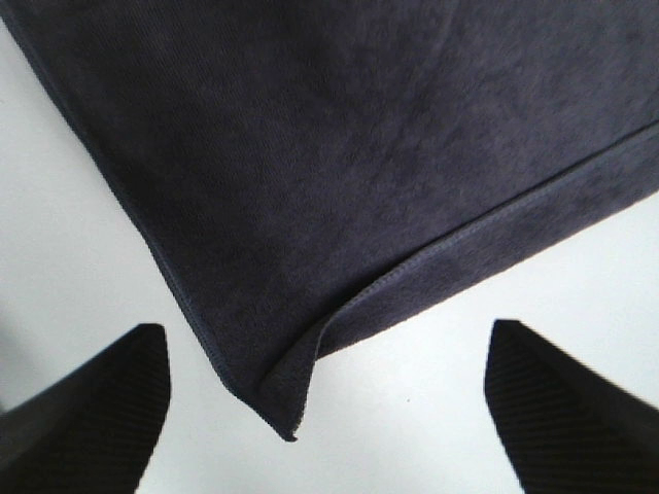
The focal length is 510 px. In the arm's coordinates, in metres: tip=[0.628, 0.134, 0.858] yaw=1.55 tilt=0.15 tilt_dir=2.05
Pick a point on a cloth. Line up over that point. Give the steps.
Cloth: pixel (340, 185)
Spot straight below the gripper: (289, 217)
Error right in the image ~ 0.024 m
Error up in the image ~ 0.014 m
Image right, in the arm's axes = (cos(yaw), sin(yaw)) = (cos(1.55), sin(1.55)) = (0.021, 1.000)
Image up, in the arm's axes = (-sin(yaw), cos(yaw)) = (-1.000, 0.021)
Move = error right * image right + error up * image up = 0.024 * (0.021, 1.000) + 0.014 * (-1.000, 0.021) = (-0.013, 0.024) m
New position = tip + move = (0.628, 0.134) + (-0.013, 0.024) = (0.615, 0.158) m
Distance to move = sqrt((-0.013)**2 + 0.024**2) = 0.027 m
Lined up already (within 0.02 m)? 0.027 >= 0.02, so no
